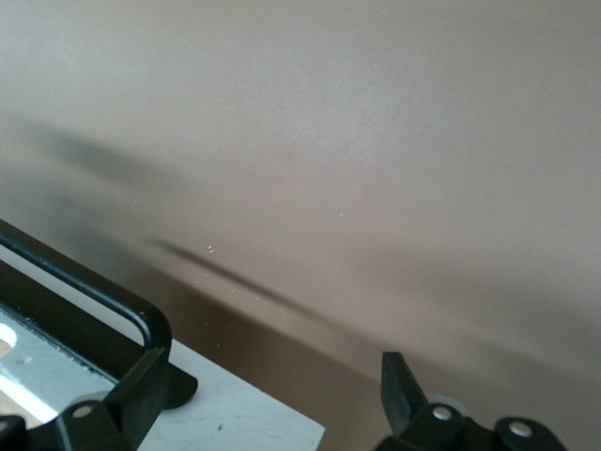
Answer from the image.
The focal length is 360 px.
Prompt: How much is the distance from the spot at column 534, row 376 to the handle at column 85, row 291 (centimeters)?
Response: Best guess: 28.1 centimeters.

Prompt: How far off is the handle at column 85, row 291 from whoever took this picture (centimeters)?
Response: It's roughly 18.0 centimeters from the lens.

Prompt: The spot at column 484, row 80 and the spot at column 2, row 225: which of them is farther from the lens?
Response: The spot at column 484, row 80 sits farther back.

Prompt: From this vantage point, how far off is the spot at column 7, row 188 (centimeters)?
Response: Roughly 41.6 centimeters from the viewpoint.

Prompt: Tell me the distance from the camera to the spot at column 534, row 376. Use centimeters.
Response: Around 24.3 centimeters.

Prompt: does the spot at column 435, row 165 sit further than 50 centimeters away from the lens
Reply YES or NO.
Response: NO.

